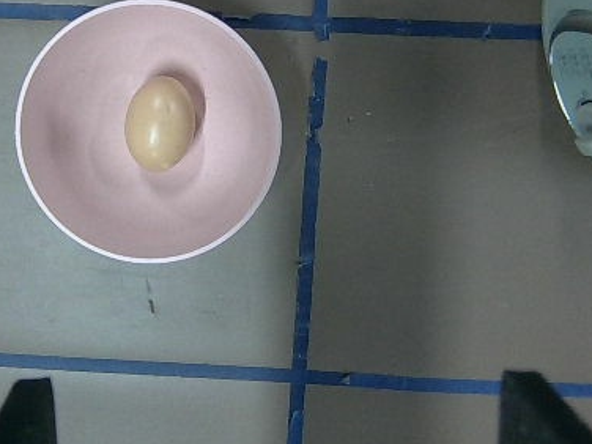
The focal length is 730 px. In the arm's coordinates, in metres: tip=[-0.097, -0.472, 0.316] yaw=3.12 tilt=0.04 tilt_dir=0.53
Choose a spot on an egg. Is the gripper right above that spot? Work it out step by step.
Egg: at (159, 123)
Where the gripper would land: (254, 174)
Error right in the image ≈ -0.056 m
Error up in the image ≈ 0.028 m
Image right, in the arm's axes = (cos(yaw), sin(yaw)) = (cos(3.12), sin(3.12)) = (-1.000, 0.022)
Image up, in the arm's axes = (-sin(yaw), cos(yaw)) = (-0.022, -1.000)
Move = error right × image right + error up × image up = -0.056 × (-1.000, 0.022) + 0.028 × (-0.022, -1.000) = (0.055, -0.029) m
Goal = tip + move = (-0.097, -0.472) + (0.055, -0.029) = (-0.042, -0.501) m
Length of the move = √(0.055² + (-0.029)²) = 0.062 m
Lined up (within 0.02 m)? 0.062 ≥ 0.02, so no
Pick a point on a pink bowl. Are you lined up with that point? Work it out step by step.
Pink bowl: at (122, 210)
Where the gripper would land: (254, 174)
Error right in the image ≈ -0.082 m
Error up in the image ≈ -0.028 m
Image right, in the arm's axes = (cos(yaw), sin(yaw)) = (cos(3.12), sin(3.12)) = (-1.000, 0.022)
Image up, in the arm's axes = (-sin(yaw), cos(yaw)) = (-0.022, -1.000)
Move = error right × image right + error up × image up = -0.082 × (-1.000, 0.022) + (-0.028) × (-0.022, -1.000) = (0.083, 0.026) m
Goal = tip + move = (-0.097, -0.472) + (0.083, 0.026) = (-0.014, -0.446) m
Length of the move = √(0.083² + 0.026²) = 0.087 m
Lined up (within 0.02 m)? 0.087 ≥ 0.02, so no
